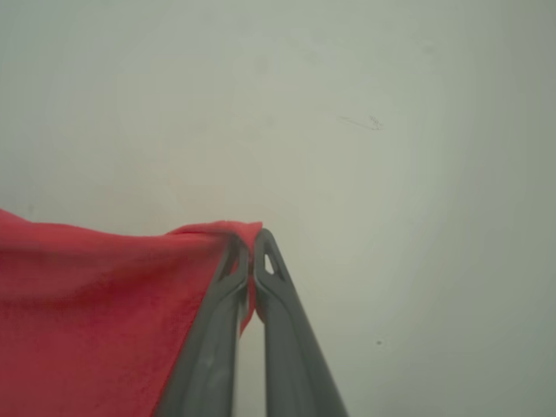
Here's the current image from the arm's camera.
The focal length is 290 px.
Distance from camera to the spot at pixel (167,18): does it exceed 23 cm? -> Yep
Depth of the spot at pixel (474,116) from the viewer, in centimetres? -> About 43.1 cm
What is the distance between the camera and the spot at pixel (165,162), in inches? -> About 18.5 in
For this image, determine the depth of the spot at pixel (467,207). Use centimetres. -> About 43.7 cm
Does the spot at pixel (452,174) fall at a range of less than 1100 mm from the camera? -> Yep
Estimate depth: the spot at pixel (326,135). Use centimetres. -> About 45.0 cm
